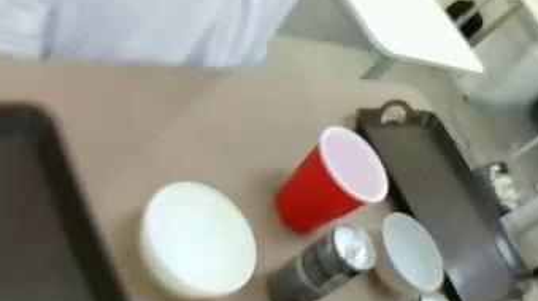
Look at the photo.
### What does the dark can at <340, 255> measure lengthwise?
Approximately 119 mm

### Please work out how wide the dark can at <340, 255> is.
Approximately 48 mm

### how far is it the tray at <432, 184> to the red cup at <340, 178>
Approximately 415 mm

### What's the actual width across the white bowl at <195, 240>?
Approximately 109 mm

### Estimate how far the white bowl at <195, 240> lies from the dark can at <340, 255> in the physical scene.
Approximately 132 mm

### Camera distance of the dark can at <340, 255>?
Approximately 529 mm

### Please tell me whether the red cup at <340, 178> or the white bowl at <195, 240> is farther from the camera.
The red cup

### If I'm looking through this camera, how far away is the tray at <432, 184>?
Approximately 990 mm

